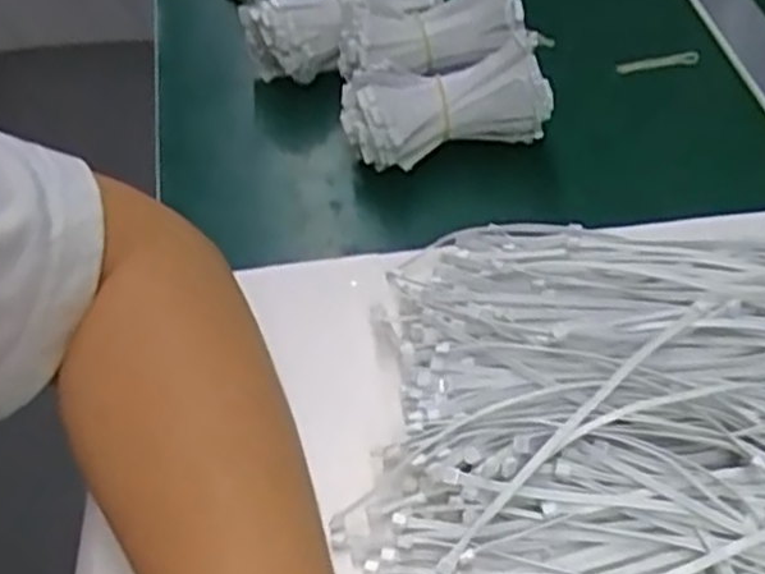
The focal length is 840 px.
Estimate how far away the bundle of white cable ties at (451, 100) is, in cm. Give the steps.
Endpoints: (344, 133), (549, 82)
Physical size ≈ 11.3 cm
Size in the image = sqrt((549 - 344)^2 + (133 - 82)^2) = 211 px
Distance = focal length * physical size / size in the image = 840 * 11.3 / 211 = 45.0 cm
